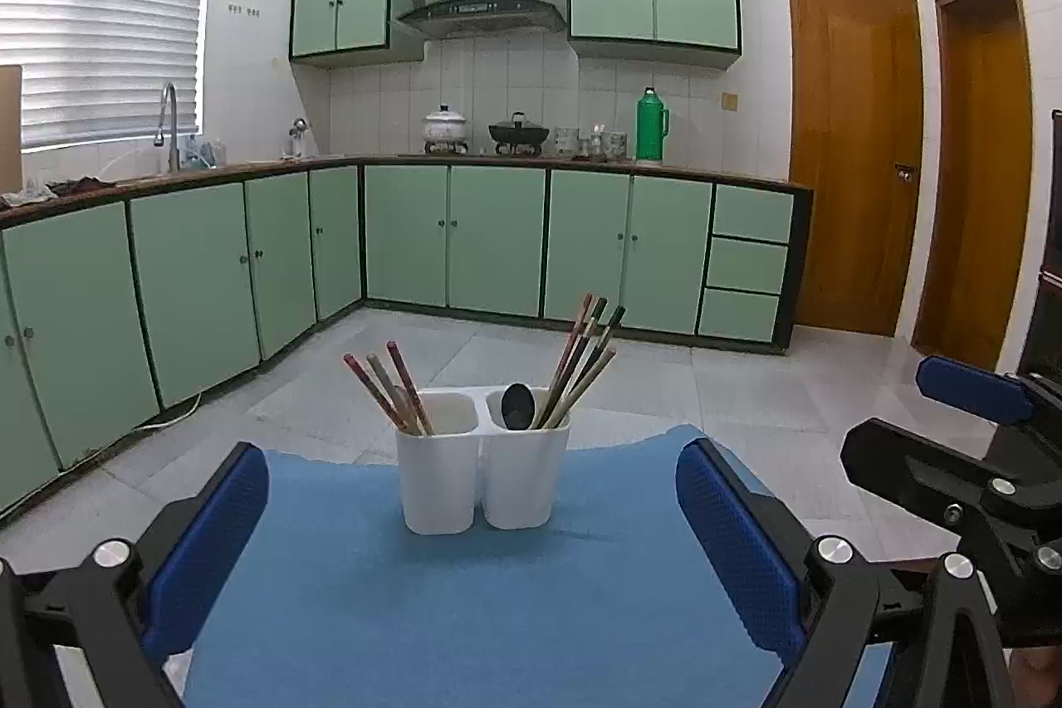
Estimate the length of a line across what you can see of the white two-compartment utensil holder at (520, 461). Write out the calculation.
Physical size ~ 13.9 cm
Edge pixels: (399, 464), (562, 453)
Size in the image = sqrt((562 - 399)**2 + (464 - 453)**2) = 163 px
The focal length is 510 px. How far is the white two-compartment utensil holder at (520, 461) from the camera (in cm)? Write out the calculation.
Depth = focal length * physical size / size in the image = 510 * 13.9 / 163 = 43.5 cm
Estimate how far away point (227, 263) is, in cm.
162.7
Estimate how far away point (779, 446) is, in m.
1.376
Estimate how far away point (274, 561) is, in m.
0.389
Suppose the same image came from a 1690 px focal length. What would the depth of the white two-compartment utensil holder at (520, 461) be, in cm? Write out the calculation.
Depth = focal length * physical size / size in the image = 1690 * 13.9 / 163 = 144.1 cm
